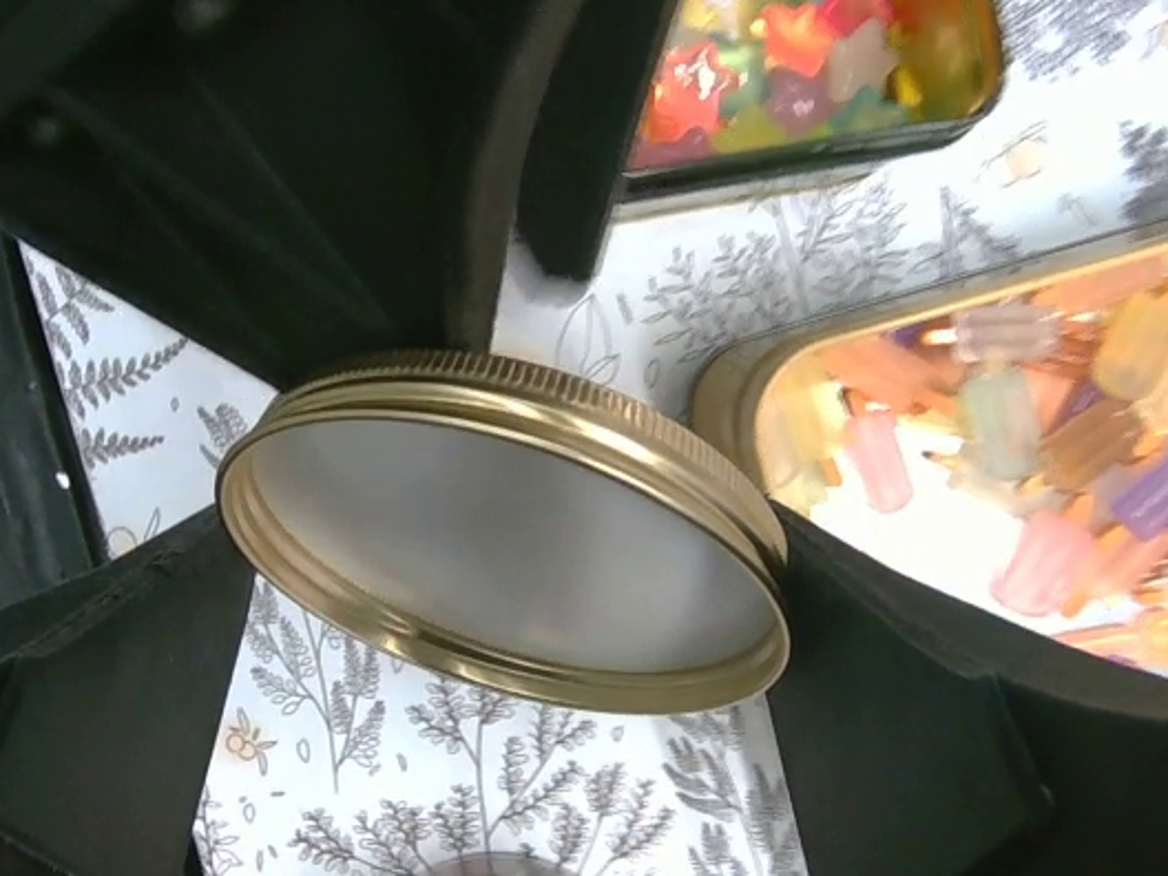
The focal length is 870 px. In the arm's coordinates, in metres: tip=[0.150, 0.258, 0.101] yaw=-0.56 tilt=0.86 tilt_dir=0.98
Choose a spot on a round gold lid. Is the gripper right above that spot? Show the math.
Round gold lid: at (498, 520)
Spot straight below the gripper: (499, 522)
Offset right in the image: about -0.001 m
Offset up in the image: about 0.003 m
Image right, in the arm's axes = (cos(yaw), sin(yaw)) = (cos(-0.56), sin(-0.56)) = (0.847, -0.531)
Image up, in the arm's axes = (-sin(yaw), cos(yaw)) = (0.531, 0.847)
Move = offset right * image right + offset up * image up = -0.001 * (0.847, -0.531) + 0.003 * (0.531, 0.847) = (0.001, 0.003) m
Goal = tip + move = (0.150, 0.258) + (0.001, 0.003) = (0.151, 0.261) m
Distance to move = sqrt(0.001^2 + 0.003^2) = 0.003 m
Lined up (within 0.02 m)? 0.003 < 0.02, so yes
